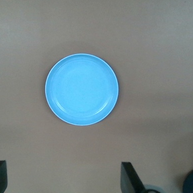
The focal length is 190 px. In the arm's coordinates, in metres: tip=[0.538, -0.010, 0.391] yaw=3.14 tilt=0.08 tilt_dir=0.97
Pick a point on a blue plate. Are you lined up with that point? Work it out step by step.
Blue plate: pixel (81, 88)
Going straight down, the gripper lands at: (79, 92)
Error right in the image ≈ 0.007 m
Error up in the image ≈ 0.009 m
Image right, in the arm's axes = (cos(yaw), sin(yaw)) = (cos(3.14), sin(3.14)) = (-1.000, 0.002)
Image up, in the arm's axes = (-sin(yaw), cos(yaw)) = (-0.002, -1.000)
Move = error right * image right + error up * image up = 0.007 * (-1.000, 0.002) + 0.009 * (-0.002, -1.000) = (-0.007, -0.009) m
Target = tip + move = (0.538, -0.010) + (-0.007, -0.009) = (0.531, -0.019) m
Length of the move = sqrt((-0.007)^2 + (-0.009)^2) = 0.011 m
Lined up (within 0.02 m)? 0.011 < 0.02, so yes
